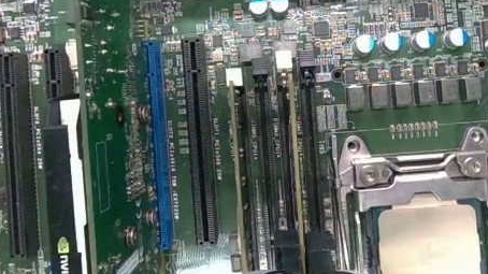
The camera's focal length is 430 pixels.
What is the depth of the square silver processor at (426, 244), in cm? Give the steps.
Physical span ≈ 4.4 cm
Edge pixels: (378, 245), (479, 244)
Span in the image = √((479 - 378)² + (245 - 244)²) = 101 px
Depth = focal length · physical span / span in the image = 430 · 4.4 / 101 = 18.7 cm
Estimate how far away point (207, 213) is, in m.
0.185
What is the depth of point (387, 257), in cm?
18.3
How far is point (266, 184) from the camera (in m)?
0.189
